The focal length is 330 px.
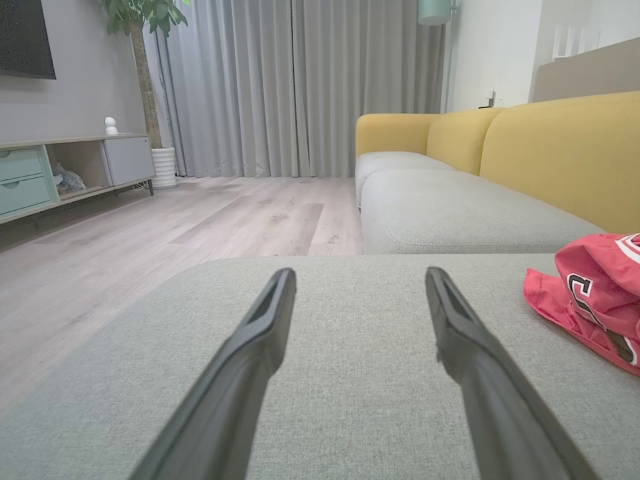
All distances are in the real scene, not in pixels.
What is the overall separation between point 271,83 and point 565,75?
2901mm

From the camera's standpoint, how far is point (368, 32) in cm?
338.1

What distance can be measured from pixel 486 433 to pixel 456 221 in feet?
2.44

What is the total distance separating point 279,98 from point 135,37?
4.420 feet

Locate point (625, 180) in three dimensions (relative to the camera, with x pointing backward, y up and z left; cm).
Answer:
(-70.2, 15.0, -74.5)

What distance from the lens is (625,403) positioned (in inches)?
8.08

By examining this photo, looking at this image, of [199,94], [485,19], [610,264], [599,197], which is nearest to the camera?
[610,264]

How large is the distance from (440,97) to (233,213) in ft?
8.70

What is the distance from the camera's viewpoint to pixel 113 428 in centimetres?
24.1

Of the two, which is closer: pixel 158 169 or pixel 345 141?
pixel 158 169

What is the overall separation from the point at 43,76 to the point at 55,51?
1.107 feet

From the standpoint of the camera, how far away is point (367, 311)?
34.3cm

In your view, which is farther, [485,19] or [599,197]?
[485,19]

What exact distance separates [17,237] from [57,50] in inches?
54.25

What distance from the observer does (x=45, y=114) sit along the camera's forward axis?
2.33 meters

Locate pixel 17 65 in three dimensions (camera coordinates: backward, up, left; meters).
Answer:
(-2.026, 1.013, 1.749)

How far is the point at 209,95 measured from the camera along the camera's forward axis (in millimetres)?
3705

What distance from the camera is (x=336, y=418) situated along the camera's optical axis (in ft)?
0.74

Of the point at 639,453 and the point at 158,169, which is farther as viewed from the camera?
the point at 158,169

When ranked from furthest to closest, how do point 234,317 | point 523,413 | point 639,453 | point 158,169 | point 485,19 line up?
point 158,169 → point 485,19 → point 234,317 → point 639,453 → point 523,413

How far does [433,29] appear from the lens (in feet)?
10.87

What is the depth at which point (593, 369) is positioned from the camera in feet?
0.77

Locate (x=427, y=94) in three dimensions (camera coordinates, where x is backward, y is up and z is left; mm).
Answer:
(-3513, 1605, -1183)
